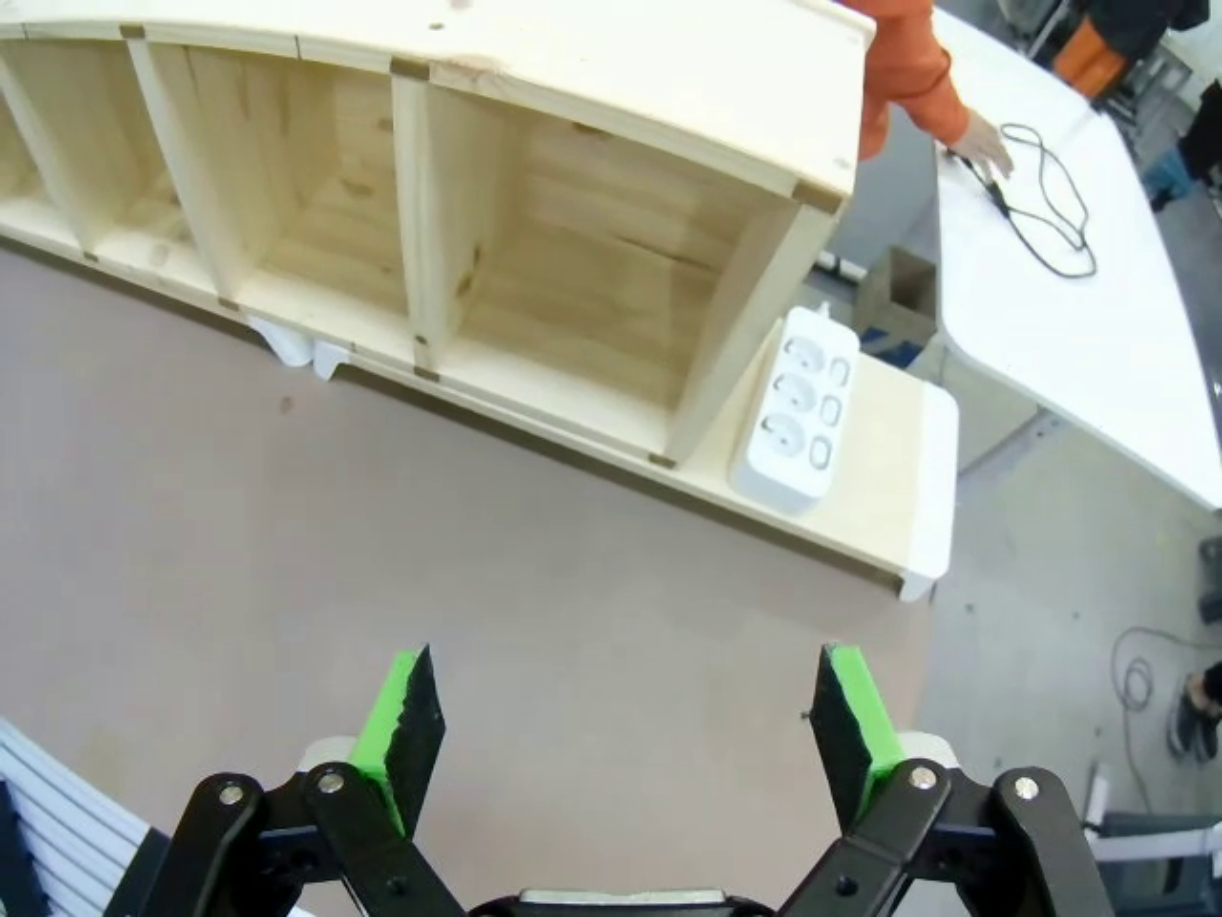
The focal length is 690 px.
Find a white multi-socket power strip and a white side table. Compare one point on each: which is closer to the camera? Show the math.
White multi-socket power strip: pixel (804, 407), depth ~ 52.9 cm
White side table: pixel (1089, 363), depth ~ 80.1 cm
Depths: 52.9 < 80.1
Closer to the camera: white multi-socket power strip
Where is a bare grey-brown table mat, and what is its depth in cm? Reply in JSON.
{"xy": [478, 566], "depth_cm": 51.8}
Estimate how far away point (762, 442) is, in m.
0.50
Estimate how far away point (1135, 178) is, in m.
1.17
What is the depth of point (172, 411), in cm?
51.6
